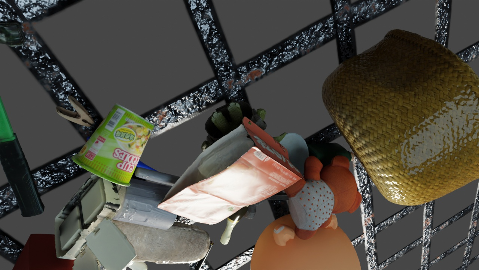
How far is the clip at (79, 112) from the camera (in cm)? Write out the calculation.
Opposite edges: (68, 96), (94, 123)
Actual size ≈ 5.8 cm
Size in pixels = √((94 − 68)² + (123 − 96)²) = 37 px
Focal length ≈ 340 px
Distance = focal length × actual size / size in pixels = 340 × 5.8 / 37 = 53.3 cm
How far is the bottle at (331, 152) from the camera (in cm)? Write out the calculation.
Opposite edges: (309, 155), (350, 152)
Actual size ≈ 9.7 cm
Size in pixels = √((350 − 309)² + (155 − 152)²) = 41 px
Distance = focal length × actual size / size in pixels = 340 × 9.7 / 41 = 80.4 cm
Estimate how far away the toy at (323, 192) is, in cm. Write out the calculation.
Opposite edges: (307, 157), (330, 222)
Actual size ≈ 14.5 cm
Size in pixels = √((330 − 307)² + (222 − 157)²) = 69 px
Distance = focal length × actual size / size in pixels = 340 × 14.5 / 69 = 71.4 cm
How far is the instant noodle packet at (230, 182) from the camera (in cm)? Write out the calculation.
Opposite edges: (274, 140), (194, 222)
Actual size ≈ 20.7 cm
Size in pixels = √((274 − 194)² + (222 − 140)²) = 115 px
Distance = focal length × actual size / size in pixels = 340 × 20.7 / 115 = 61.2 cm
